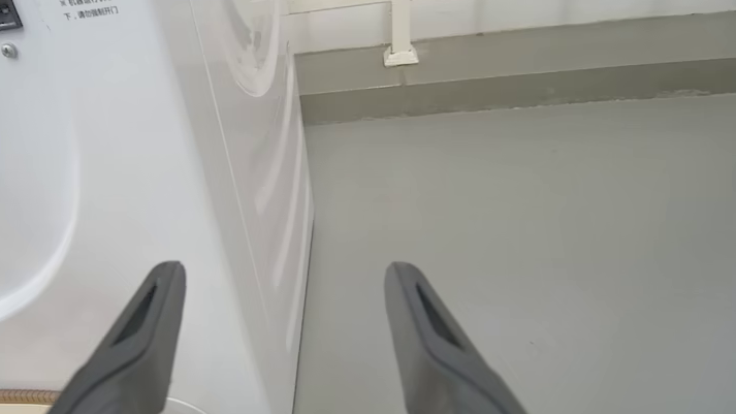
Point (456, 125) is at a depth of 101.1 cm.
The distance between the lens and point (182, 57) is 25.8 cm.
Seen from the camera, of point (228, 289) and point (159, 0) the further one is point (228, 289).
